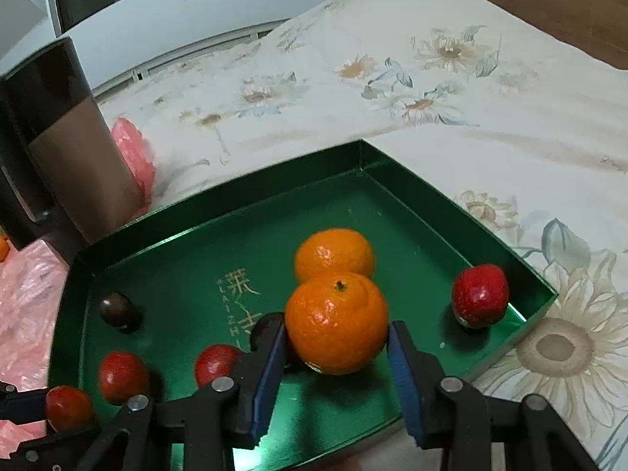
How wide is the orange at (335, 315) where the fingers would close on it? I need it in cm. No need to be exact.
Around 4 centimetres, I'd say.
I'd like the distance from the camera to the red apple at (216, 361). I need it in cm. No need to be exact.
12 centimetres.
